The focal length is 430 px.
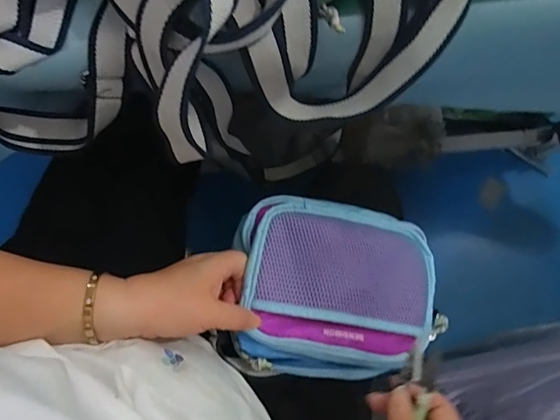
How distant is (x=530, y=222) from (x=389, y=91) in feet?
2.83

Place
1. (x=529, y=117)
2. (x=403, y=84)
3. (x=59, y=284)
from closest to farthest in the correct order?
(x=59, y=284) < (x=403, y=84) < (x=529, y=117)

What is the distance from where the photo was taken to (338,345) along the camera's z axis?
1.319 ft

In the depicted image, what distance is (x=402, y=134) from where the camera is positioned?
3.077 ft

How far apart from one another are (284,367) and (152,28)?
12.37 inches

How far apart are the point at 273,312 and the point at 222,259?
0.216 feet

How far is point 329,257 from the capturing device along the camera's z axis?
41.7 cm

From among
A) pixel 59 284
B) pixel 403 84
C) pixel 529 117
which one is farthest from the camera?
pixel 529 117

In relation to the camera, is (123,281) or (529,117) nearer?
(123,281)

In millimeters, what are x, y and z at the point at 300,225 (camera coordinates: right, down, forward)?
(19, 16, 419)

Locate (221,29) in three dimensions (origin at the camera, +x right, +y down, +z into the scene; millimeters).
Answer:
(-36, -110, 263)

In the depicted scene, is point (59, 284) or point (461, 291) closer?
point (59, 284)

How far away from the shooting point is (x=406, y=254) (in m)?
0.45

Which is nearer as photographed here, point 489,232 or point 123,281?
point 123,281

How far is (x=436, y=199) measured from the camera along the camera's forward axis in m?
1.05

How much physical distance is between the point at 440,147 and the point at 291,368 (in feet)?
2.27

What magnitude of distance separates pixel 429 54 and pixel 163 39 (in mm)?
206

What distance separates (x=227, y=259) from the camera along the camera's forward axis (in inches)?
15.18

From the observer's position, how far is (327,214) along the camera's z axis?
0.43 metres

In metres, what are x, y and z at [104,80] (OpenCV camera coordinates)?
(-0.145, -0.107, 0.356)

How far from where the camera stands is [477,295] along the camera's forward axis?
100.4 cm

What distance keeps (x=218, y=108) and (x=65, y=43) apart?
129mm

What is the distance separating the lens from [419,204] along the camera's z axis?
1.04 meters
